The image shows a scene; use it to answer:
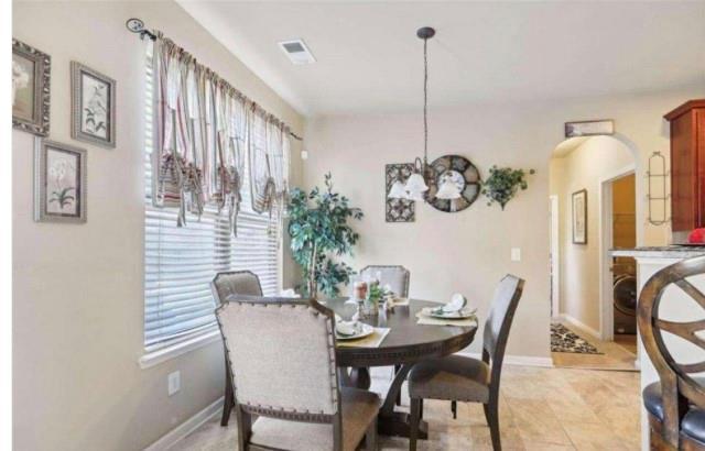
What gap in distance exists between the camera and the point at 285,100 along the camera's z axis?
4.17 metres

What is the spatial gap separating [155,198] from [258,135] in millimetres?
1465

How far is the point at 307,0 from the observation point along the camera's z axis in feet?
8.01

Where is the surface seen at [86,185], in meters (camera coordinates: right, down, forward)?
(-1.23, -0.19, 1.87)

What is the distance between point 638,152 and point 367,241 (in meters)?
2.86

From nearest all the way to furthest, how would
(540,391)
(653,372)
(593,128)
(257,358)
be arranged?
(257,358) → (653,372) → (540,391) → (593,128)

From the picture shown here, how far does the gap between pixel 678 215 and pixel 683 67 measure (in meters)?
1.28

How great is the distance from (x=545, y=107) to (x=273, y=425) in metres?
3.98

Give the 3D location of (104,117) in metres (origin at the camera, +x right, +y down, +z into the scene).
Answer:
(-1.22, -0.53, 1.98)

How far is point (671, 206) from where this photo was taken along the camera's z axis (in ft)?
12.5

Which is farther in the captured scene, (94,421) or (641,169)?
(641,169)

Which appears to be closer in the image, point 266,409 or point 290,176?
point 266,409

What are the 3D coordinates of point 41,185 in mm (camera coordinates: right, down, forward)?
(-1271, -164, 1648)

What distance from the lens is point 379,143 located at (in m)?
4.59

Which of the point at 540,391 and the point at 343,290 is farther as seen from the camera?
the point at 343,290

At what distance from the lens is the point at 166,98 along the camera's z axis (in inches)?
90.1

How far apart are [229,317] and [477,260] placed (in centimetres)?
332

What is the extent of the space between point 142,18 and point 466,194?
10.7 ft

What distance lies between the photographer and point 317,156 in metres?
4.75

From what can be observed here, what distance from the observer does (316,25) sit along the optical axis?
8.94 ft

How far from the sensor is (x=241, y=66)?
3281 millimetres

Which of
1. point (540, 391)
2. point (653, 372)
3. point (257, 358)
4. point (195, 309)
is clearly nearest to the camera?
point (257, 358)

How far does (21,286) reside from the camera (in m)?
1.58
